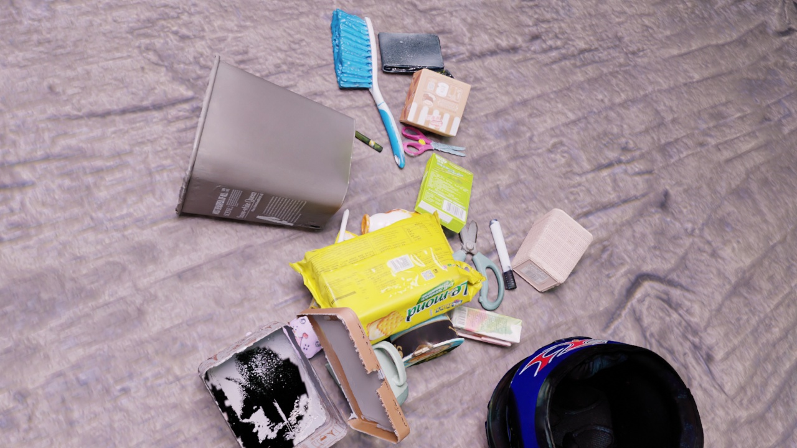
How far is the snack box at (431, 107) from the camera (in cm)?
102.6
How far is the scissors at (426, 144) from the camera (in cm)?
105.8
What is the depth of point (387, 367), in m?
0.774
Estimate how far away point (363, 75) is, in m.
1.002
